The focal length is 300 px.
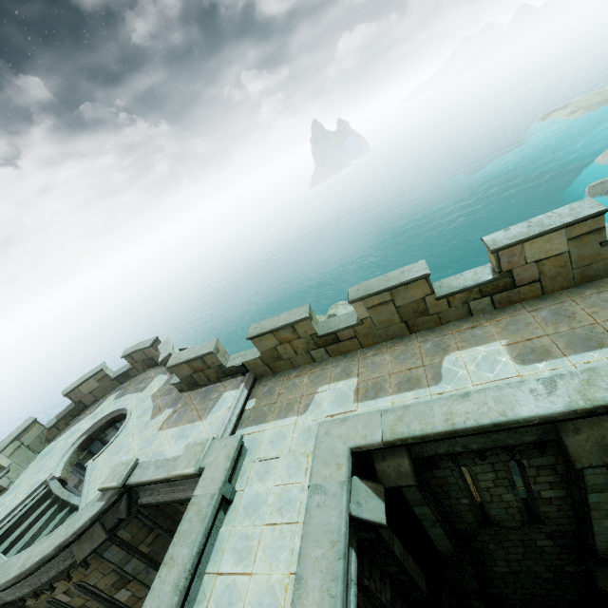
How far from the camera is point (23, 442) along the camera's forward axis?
14375 millimetres

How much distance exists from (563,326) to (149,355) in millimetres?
17027

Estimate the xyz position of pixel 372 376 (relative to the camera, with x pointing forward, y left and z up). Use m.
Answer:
(8.51, -1.93, -2.03)

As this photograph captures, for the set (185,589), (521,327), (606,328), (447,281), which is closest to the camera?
(185,589)

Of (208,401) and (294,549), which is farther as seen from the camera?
(208,401)

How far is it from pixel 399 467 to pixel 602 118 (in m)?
89.8

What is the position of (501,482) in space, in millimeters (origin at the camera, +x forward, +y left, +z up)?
(6629, -4298, -3884)

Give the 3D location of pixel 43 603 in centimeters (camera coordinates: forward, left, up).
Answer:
(947, 812, -934)

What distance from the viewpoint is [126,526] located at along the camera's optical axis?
9.67 metres

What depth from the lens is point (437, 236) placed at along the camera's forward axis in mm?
66875

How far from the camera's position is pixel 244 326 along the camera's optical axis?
7762cm

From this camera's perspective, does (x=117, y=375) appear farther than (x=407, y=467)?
Yes

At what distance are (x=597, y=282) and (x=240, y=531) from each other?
33.3 ft

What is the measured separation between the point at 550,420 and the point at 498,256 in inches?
161

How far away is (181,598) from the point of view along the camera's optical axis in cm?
559

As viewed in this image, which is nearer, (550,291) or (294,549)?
(294,549)

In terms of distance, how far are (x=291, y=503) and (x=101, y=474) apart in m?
8.05

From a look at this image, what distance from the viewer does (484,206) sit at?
6581 centimetres

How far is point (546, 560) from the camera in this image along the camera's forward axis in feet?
25.6

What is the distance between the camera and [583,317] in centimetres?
680

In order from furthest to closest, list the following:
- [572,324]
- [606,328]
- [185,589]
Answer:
[572,324] > [606,328] > [185,589]

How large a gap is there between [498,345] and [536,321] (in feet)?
3.55

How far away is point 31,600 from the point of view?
9398mm
